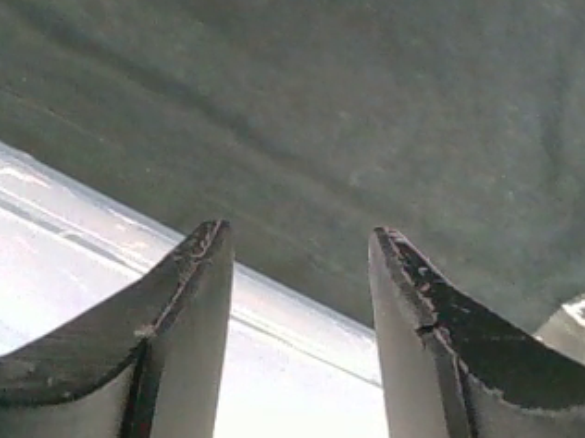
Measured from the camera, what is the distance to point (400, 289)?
111 mm

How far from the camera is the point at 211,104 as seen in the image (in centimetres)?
19.3

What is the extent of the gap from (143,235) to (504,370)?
17.6cm

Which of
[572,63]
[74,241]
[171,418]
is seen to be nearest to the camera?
[171,418]

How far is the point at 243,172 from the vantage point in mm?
210

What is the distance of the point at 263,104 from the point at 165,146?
0.036m

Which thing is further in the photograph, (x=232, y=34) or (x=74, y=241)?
(x=74, y=241)

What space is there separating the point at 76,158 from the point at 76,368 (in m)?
0.151

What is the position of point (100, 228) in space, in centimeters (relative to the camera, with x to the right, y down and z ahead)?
(-6.3, 0.3, 24.1)

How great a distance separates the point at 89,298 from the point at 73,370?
0.669 ft

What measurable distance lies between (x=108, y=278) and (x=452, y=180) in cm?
13.1

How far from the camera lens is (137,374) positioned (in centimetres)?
7.8

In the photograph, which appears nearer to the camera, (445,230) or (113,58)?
(113,58)

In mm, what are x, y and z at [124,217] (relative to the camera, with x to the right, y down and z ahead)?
(-54, -1, 235)

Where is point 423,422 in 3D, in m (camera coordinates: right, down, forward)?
(0.016, 0.025, 0.090)

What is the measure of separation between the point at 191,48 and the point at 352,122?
46mm

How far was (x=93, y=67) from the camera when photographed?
19.2cm

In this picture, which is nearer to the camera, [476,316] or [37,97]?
[476,316]

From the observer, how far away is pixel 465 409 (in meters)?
0.068

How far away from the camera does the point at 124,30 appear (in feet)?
0.593

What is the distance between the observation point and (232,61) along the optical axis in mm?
182

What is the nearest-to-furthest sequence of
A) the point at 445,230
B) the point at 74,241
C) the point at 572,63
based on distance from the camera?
the point at 572,63 < the point at 445,230 < the point at 74,241

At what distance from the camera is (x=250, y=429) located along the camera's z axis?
324 millimetres
